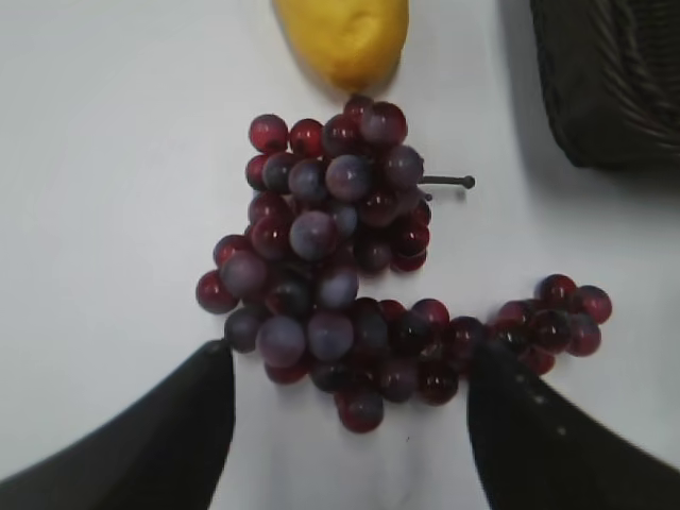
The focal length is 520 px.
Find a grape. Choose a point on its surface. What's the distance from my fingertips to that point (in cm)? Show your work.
Where the fingertips would meet: at (352, 392), depth: about 12.0 cm
Grape: at (341, 276), depth: about 19.0 cm
Ahead = object depth - fingertip depth = 19.0 - 12.0 = 7.0 cm
Right of the fingertips: about -0.2 cm
Down from the fingertips: about -2.1 cm
Straight-line distance = sqrt(ahead^2 + right^2 + down^2) = sqrt(7.0^2 + (-0.2)^2 + (-2.1)^2) = 7.3 cm
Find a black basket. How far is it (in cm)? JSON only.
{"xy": [616, 85], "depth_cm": 18.5}
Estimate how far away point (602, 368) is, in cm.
25.0
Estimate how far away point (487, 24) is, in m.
0.280
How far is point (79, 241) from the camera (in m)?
0.234
